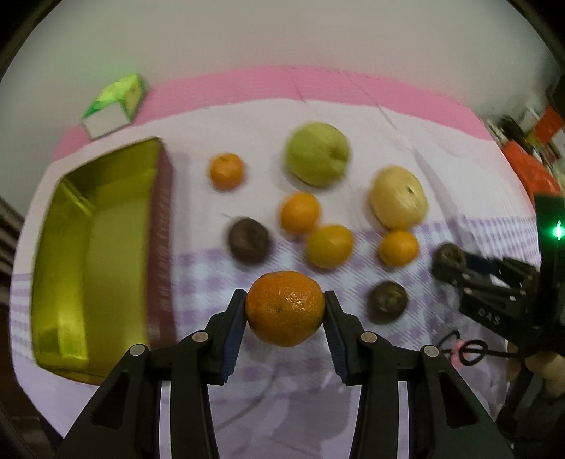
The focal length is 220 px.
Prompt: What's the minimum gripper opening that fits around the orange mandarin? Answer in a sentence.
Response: My estimate is 4.0cm.

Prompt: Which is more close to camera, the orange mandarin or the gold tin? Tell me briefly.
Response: The orange mandarin.

